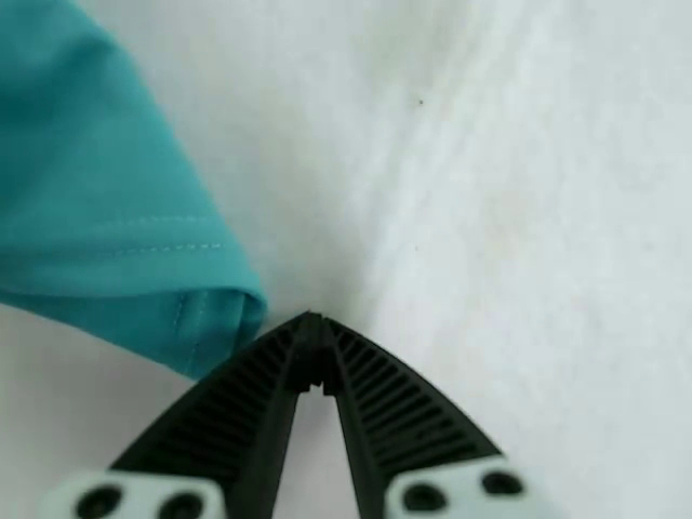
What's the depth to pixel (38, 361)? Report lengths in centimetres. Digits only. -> 14
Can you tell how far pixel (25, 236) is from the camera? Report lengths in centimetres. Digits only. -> 11
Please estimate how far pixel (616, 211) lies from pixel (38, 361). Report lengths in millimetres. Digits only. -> 169
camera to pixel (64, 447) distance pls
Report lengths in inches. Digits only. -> 6
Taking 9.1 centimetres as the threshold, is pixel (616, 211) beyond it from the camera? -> yes
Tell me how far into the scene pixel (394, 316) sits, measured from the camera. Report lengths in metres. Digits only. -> 0.14
